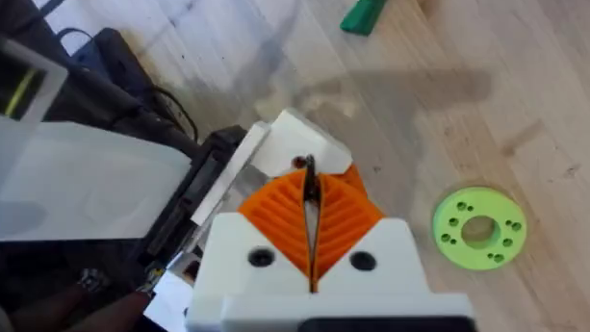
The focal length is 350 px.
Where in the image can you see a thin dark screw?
(310, 172)

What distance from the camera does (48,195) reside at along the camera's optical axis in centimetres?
15.3

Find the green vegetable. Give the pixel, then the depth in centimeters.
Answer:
[363,13], 33.2 centimeters

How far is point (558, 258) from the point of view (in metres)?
0.371

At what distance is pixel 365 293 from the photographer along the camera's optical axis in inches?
4.08

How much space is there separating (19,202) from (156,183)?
0.202ft

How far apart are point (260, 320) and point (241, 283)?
22 mm

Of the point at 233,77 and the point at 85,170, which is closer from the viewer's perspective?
the point at 85,170

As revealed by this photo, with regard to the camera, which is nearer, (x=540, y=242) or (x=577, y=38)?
(x=577, y=38)

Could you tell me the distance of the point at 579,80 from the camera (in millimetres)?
329

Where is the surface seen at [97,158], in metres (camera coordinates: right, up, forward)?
(-0.089, 0.004, 0.161)

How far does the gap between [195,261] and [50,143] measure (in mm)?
137

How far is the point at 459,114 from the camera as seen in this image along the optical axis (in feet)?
1.170

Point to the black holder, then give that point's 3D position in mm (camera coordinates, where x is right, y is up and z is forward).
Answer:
[182, 217], at (-71, -33, 224)

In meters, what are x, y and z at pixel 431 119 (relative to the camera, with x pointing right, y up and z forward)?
(0.142, 0.048, 0.363)

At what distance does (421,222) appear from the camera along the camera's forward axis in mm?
390

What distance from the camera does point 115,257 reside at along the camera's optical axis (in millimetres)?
1600

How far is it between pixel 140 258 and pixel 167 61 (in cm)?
25.5

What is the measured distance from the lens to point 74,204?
164 millimetres

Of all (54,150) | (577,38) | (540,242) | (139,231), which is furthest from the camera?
(540,242)
